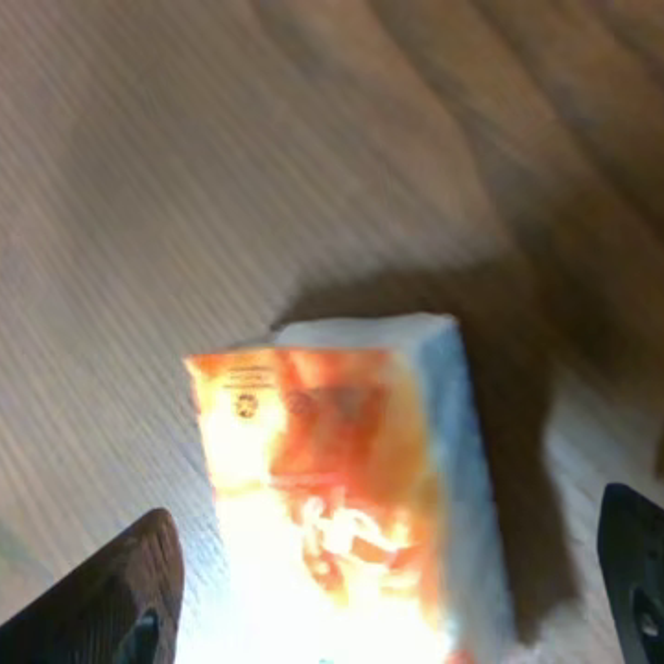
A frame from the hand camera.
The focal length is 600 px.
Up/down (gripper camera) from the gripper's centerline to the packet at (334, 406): up
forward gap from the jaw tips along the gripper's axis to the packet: 1.2 cm
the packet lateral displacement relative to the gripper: left 0.6 cm
